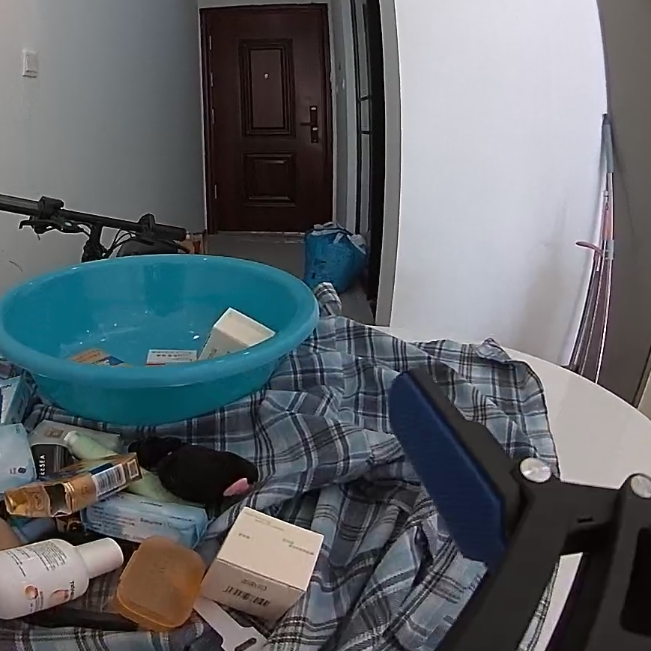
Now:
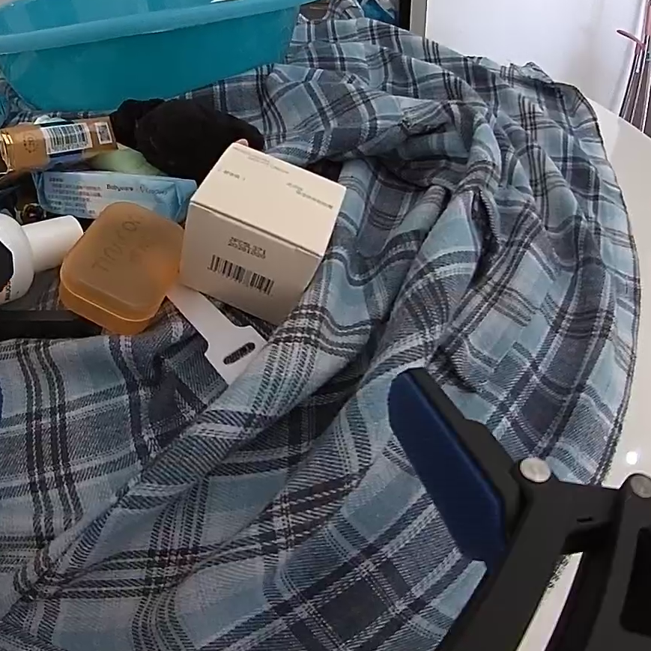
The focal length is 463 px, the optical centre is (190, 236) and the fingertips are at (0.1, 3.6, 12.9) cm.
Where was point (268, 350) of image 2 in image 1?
[268, 648]
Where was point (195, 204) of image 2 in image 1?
[217, 558]
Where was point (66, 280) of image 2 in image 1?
[120, 598]
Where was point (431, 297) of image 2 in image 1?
[379, 609]
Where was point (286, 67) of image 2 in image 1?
[276, 394]
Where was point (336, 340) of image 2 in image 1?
[313, 635]
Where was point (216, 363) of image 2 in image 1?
out of view
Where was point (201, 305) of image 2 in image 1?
[216, 611]
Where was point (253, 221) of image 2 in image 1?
[259, 571]
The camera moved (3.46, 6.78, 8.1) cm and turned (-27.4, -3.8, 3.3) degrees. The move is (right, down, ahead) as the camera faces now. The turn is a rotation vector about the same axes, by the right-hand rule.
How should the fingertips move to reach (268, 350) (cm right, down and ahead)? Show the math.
In image 1: (268, 648)
Lens distortion: too large to triangulate
Depth: about 14.6 cm
Right of the camera = (x - centre x) * depth / focal length = (268 - 190) * 14.6 / 463 = 2.5 cm
Down from the camera = (y - centre y) * depth / focal length = (350 - 236) * 14.6 / 463 = 3.6 cm
From the fingertips = (right, down, depth) - fingertips = (2.5, 3.6, 14.6) - (0.1, 3.6, 12.9) = (2.4, 0.0, 1.7) cm
Between the fingers? no
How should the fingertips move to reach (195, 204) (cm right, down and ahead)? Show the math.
In image 1: (217, 558)
Lens distortion: too large to triangulate
Depth: about 16.3 cm
Right of the camera = (x - centre x) * depth / focal length = (195 - 190) * 16.3 / 463 = 0.2 cm
Down from the camera = (y - centre y) * depth / focal length = (204 - 236) * 16.3 / 463 = -1.1 cm
From the fingertips = (right, down, depth) - fingertips = (0.2, -1.1, 16.3) - (0.1, 3.6, 12.9) = (0.1, -4.7, 3.4) cm
Between the fingers? no
